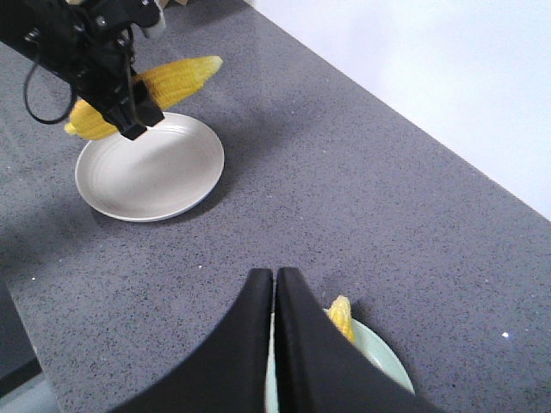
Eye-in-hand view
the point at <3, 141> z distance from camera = 63.0 centimetres.
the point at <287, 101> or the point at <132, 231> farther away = The point at <287, 101>.
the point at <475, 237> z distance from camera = 55.6 centimetres.
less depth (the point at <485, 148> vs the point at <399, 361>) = The point at <399, 361>.
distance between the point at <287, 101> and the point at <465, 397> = 48.7 centimetres.
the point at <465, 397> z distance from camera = 43.3 centimetres.
